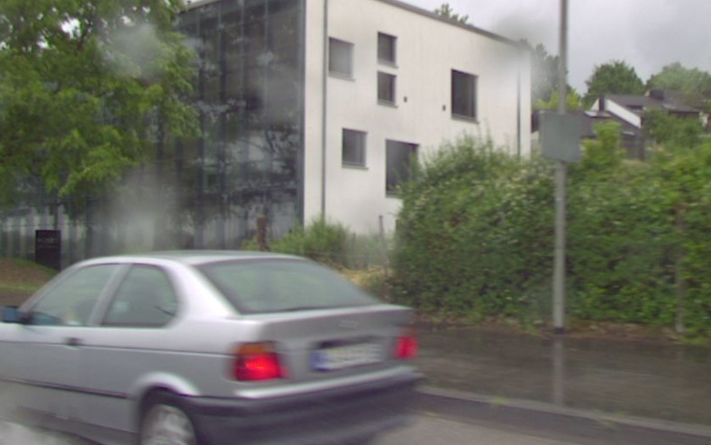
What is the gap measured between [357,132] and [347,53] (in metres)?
2.78

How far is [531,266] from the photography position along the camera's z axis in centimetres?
1295

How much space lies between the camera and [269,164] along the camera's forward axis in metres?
31.6

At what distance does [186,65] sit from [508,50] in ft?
53.0

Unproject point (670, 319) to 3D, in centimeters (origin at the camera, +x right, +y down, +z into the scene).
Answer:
(404, 120, 1143)

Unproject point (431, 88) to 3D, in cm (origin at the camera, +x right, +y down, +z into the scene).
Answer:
(303, -518, 3567)

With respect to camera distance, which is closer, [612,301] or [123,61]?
[612,301]

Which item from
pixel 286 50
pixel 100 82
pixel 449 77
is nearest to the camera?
pixel 100 82

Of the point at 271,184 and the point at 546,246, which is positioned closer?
the point at 546,246

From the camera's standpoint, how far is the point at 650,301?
11845mm

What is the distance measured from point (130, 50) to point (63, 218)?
15.3 m

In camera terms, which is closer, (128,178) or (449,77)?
(128,178)

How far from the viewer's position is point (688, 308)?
1124 cm

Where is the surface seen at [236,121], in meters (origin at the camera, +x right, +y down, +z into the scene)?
(-4.60, -3.81, 35.02)

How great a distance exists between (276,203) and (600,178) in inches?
767

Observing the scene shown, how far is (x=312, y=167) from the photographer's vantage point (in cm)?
3070

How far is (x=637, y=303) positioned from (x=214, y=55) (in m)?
25.1

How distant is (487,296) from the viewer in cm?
1434

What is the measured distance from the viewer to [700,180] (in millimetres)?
11701

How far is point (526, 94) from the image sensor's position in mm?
40848

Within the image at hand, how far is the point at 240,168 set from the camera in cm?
3260

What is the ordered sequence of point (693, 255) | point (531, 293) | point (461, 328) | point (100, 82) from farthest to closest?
1. point (100, 82)
2. point (531, 293)
3. point (693, 255)
4. point (461, 328)

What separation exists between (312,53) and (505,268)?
751 inches
